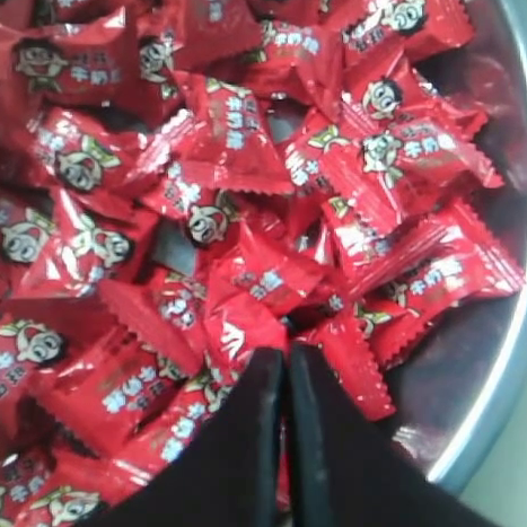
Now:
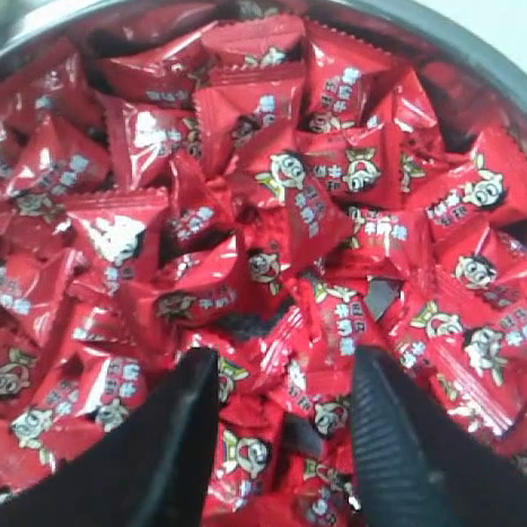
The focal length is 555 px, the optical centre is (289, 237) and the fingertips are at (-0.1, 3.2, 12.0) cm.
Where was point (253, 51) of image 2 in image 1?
out of view
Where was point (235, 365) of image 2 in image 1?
[105, 149]
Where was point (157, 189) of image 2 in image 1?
out of view
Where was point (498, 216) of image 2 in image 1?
[414, 42]
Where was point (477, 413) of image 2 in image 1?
[363, 228]
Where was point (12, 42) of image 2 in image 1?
out of view
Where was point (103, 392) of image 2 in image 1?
out of view
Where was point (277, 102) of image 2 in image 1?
out of view
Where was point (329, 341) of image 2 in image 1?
[215, 130]
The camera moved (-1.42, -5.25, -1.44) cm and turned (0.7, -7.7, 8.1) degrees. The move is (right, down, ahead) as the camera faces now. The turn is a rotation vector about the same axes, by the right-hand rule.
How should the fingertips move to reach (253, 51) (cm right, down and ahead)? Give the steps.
In image 1: out of view, so can't triangulate
Depth ≈ 16.4 cm
Right of the camera = (x - centre x) · depth / focal length = (253 - 289) · 16.4 / 555 = -1.1 cm
Down from the camera = (y - centre y) · depth / focal length = (51 - 237) · 16.4 / 555 = -5.5 cm
From the fingertips = (right, down, depth) - fingertips = (-1.1, -5.5, 16.4) - (-0.1, 3.2, 12.0) = (-1.0, -8.7, 4.4) cm
If I closed now, would that point be between the fingertips? no
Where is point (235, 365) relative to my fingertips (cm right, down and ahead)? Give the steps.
In image 1: (105, 149)
Lens distortion: small
With the camera's turn undone = (105, 149) rotated by (-0.7, 7.7, -8.1) degrees = (175, 180)
Disparity in y = 180 - 365 = -185 px
Pixels from centre = 180 - 237 = -57 px
Depth = (focal length · move down - pixels from centre · move ahead) / disparity = (555 · (-5.25) - (-57) · (-1.44)) / (-185) = (-2913.75 - 82.08) / (-185) = -2995.83 / (-185) = 16.2 cm
Right of the camera = (x - centre x) · depth / focal length = (235 - 289) · 16.2 / 555 = -1.6 cm
Down from the camera = (y - centre y) · depth / focal length = (365 - 237) · 16.2 / 555 = 3.7 cm
From the fingertips = (right, down, depth) - fingertips = (-1.6, 3.7, 16.2) - (-0.1, 3.2, 12.0) = (-1.5, 0.5, 4.2) cm
If I closed now, would that point be between the fingertips? no
